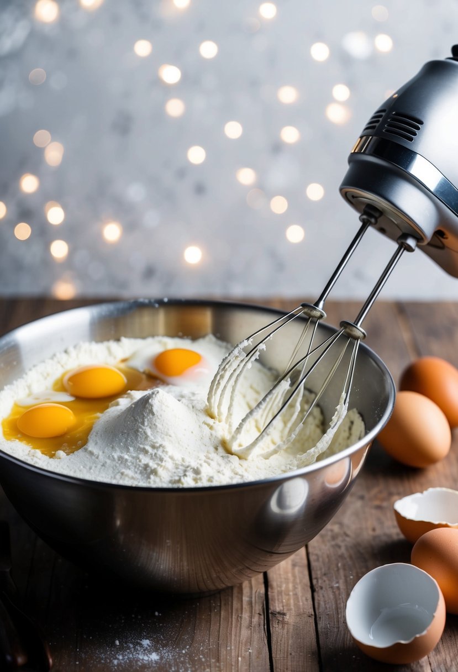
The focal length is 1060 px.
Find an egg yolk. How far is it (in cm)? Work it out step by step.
Pixel: (94, 382)
Endpoints: (63, 382), (126, 380)
Size in the image = √((126 − 63)² + (382 − 380)²) = 63 px
Actual size ≈ 3.9 cm
Distance from the camera = focal length × actual size / size in the image = 1060 × 3.9 / 63 = 65.6 cm
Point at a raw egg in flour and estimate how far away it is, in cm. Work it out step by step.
Pixel: (173, 366)
Endpoints: (128, 358), (211, 372)
Size in the image = √((211 − 128)² + (372 − 358)²) = 84 px
Actual size ≈ 5.3 cm
Distance from the camera = focal length × actual size / size in the image = 1060 × 5.3 / 84 = 66.9 cm
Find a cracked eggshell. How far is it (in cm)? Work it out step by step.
Pixel: (396, 613)
Endpoints: (391, 663), (401, 562)
Size in the image = √((401 − 391)² + (663 − 562)²) = 101 px
Actual size ≈ 5.4 cm
Distance from the camera = focal length × actual size / size in the image = 1060 × 5.4 / 101 = 56.7 cm
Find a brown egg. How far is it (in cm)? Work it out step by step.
Pixel: (416, 431)
Endpoints: (405, 392), (426, 466)
Size in the image = √((426 − 405)² + (466 − 392)²) = 77 px
Actual size ≈ 5.0 cm
Distance from the camera = focal length × actual size / size in the image = 1060 × 5.0 / 77 = 68.8 cm
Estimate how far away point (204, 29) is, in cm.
92.0
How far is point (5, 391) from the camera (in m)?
0.64
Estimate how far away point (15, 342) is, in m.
0.65
